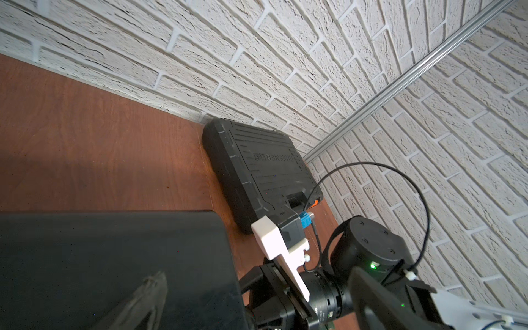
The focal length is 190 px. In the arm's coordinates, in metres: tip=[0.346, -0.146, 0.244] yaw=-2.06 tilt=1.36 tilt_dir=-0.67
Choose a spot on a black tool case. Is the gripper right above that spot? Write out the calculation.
Black tool case: at (259, 166)
Spot straight below the gripper: (205, 301)
Error right in the image ≈ 0.127 m
Error up in the image ≈ 0.303 m
Image right, in the arm's axes = (cos(yaw), sin(yaw)) = (cos(-2.06), sin(-2.06)) = (-0.470, -0.883)
Image up, in the arm's axes = (-sin(yaw), cos(yaw)) = (0.883, -0.470)
Move = error right × image right + error up × image up = 0.127 × (-0.470, -0.883) + 0.303 × (0.883, -0.470) = (0.208, -0.255) m
Goal = tip + move = (0.346, -0.146) + (0.208, -0.255) = (0.554, -0.401) m
Length of the move = √(0.208² + (-0.255)²) = 0.329 m
Lined up (within 0.02 m)? 0.329 ≥ 0.02, so no
